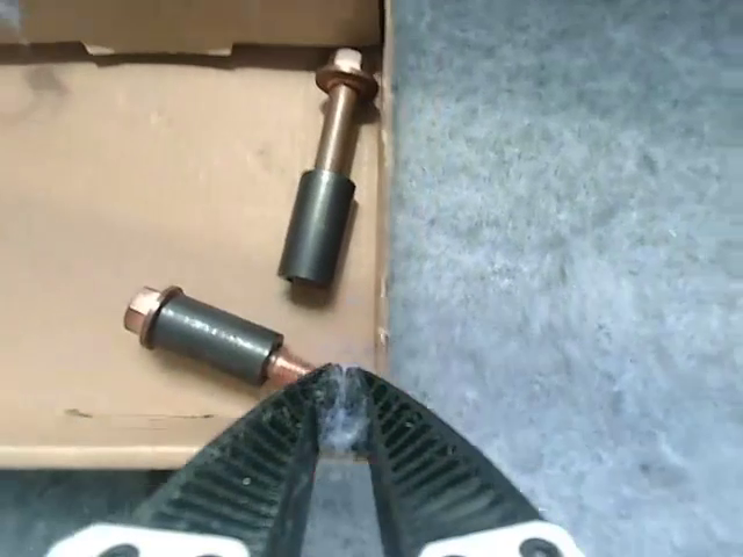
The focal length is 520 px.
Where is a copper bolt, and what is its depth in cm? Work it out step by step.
Pixel: (346, 84)
Endpoints: (346, 164), (347, 49)
Span in pixels = √((347 - 346)² + (164 - 49)²) = 115 px
Real span ≈ 3.5 cm
Depth = focal length · real span / span in pixels = 520 · 3.5 / 115 = 15.8 cm
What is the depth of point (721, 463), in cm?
15.7
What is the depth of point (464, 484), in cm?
8.9
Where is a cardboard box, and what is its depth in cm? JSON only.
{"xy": [153, 168], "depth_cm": 17.5}
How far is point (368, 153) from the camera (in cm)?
17.4
